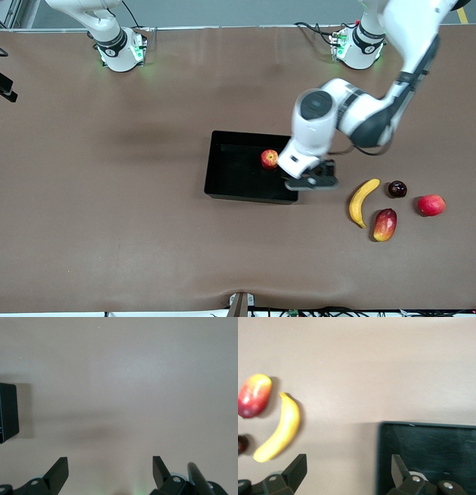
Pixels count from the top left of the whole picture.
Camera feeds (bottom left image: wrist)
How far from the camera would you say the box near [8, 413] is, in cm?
It's about 55.8 centimeters away.
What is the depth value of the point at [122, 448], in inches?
Close to 26.3 inches.
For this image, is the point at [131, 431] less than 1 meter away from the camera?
Yep.
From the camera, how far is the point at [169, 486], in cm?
I'd say 9.6 centimeters.
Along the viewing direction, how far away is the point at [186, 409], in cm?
The point at [186, 409] sits about 64.2 centimeters away.
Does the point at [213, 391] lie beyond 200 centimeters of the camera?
Nope.
